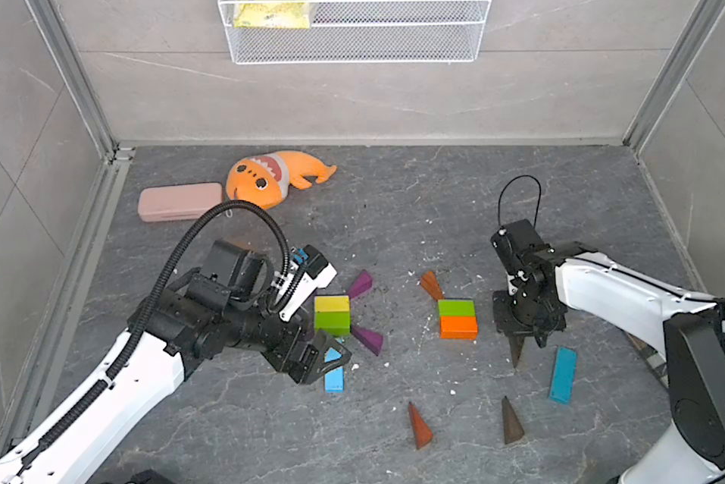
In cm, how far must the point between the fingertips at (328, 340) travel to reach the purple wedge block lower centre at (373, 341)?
18.9
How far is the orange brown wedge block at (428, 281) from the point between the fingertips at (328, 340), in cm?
29.6
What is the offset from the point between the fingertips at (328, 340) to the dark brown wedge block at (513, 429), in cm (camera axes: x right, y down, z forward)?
27.3, 15.0, 6.5
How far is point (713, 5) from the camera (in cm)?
98.0
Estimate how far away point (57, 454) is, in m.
0.438
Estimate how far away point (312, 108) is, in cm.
119.4
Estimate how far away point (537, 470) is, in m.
0.810
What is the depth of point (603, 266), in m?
0.624
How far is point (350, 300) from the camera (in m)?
0.963
